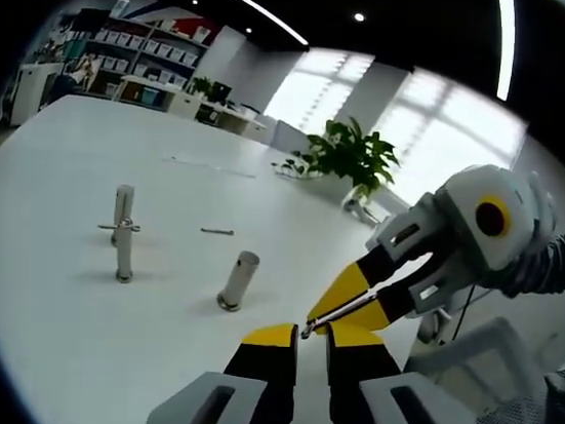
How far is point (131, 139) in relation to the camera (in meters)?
0.427

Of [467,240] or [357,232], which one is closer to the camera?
[467,240]

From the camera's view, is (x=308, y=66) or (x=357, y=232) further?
(x=308, y=66)

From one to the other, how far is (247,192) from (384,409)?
1.611 feet

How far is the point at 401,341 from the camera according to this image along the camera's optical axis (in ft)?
0.896

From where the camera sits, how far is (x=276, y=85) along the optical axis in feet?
13.555

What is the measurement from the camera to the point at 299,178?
93.1 cm

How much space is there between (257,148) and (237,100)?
466.9cm

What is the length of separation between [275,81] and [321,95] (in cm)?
147.6

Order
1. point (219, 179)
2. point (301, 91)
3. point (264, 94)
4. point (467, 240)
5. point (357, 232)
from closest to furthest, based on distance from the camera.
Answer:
point (467, 240) < point (219, 179) < point (357, 232) < point (301, 91) < point (264, 94)

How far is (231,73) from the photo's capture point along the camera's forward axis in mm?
4478

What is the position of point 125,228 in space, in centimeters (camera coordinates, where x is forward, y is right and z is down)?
(13.9, -12.5, 1.0)

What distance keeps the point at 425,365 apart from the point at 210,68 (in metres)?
5.633

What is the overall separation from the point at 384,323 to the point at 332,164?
2.579 feet

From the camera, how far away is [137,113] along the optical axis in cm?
64.3

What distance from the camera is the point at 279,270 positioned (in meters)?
0.304

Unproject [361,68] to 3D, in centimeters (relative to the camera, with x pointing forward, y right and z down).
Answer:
(285.0, 120.9, -241.2)

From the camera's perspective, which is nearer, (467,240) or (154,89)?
(467,240)

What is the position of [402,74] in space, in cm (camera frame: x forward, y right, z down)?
(224.6, 158.3, -197.7)

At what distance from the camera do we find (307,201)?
0.689m

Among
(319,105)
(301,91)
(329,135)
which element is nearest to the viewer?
(329,135)

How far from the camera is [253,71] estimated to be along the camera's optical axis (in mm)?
4734

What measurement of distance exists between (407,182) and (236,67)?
4.739m
